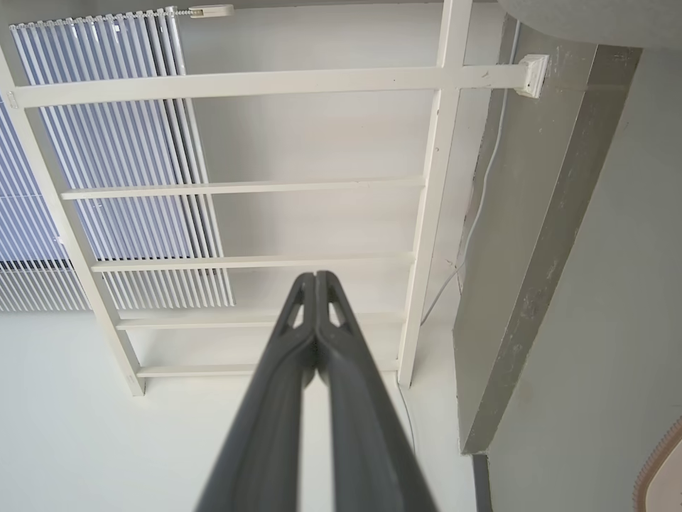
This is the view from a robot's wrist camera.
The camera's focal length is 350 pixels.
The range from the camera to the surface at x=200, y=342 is 1068 mm.
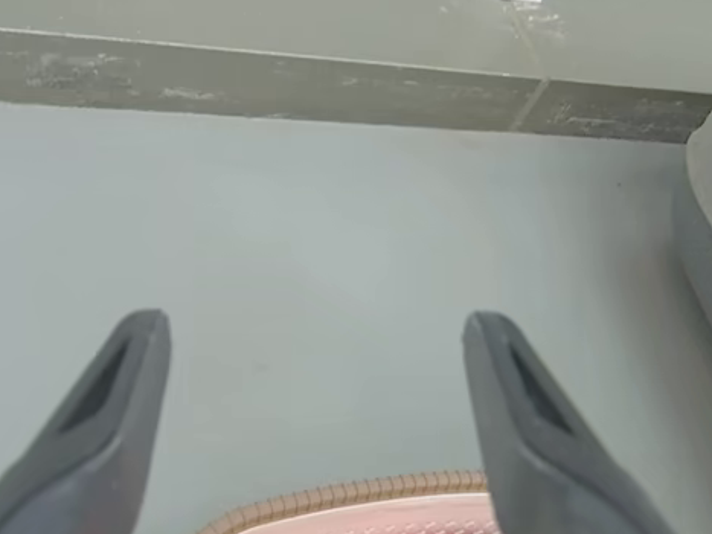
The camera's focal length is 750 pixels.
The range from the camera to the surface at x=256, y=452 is 507 mm.
